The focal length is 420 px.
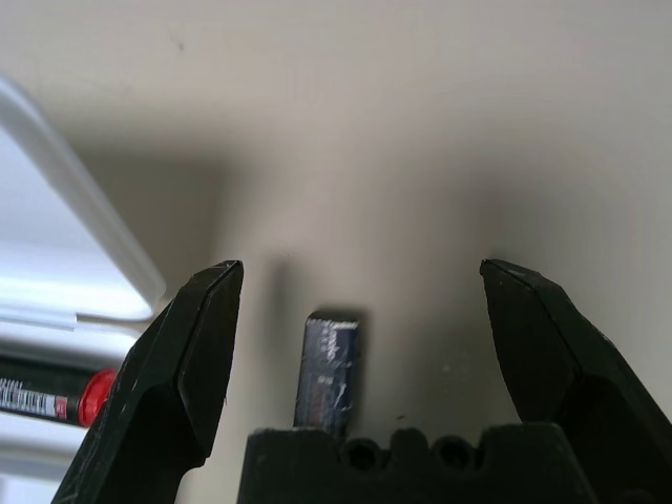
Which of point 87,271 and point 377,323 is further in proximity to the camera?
point 377,323

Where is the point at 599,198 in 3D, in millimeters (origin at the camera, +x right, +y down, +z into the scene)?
(90, -18, 137)

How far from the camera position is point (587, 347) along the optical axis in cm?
8.0

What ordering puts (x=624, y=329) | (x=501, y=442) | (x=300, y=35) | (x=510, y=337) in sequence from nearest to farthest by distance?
(x=501, y=442)
(x=510, y=337)
(x=624, y=329)
(x=300, y=35)

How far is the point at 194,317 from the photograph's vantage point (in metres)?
0.09

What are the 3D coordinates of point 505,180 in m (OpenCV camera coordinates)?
(0.060, -0.025, 0.141)

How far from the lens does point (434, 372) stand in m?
0.13

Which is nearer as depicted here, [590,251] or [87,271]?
[87,271]

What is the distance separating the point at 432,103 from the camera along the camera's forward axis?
147 millimetres

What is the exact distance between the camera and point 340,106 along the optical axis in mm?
150

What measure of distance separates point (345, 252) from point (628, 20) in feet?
0.42

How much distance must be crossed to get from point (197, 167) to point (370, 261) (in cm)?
7.2

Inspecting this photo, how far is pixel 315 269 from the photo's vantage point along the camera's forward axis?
0.14 meters

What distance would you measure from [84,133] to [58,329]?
7.4 cm

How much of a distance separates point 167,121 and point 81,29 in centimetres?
5.6

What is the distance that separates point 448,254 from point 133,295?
9.9 centimetres

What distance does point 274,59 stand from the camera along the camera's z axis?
6.12 inches

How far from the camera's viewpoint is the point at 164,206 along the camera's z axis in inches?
5.93

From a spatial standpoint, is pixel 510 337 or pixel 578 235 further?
pixel 578 235

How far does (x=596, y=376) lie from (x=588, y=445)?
0.01 meters

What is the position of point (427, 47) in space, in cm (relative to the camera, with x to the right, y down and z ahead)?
(3.6, -7.5, 15.0)

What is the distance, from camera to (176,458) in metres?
0.08

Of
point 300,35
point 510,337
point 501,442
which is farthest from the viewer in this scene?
point 300,35
